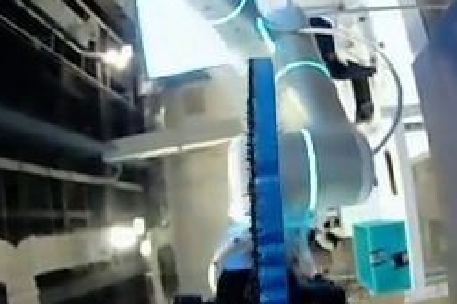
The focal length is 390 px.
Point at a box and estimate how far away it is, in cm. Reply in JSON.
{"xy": [382, 240], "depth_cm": 153.3}
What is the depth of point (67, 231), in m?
6.053
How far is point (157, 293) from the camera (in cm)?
847.3
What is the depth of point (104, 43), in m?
7.057
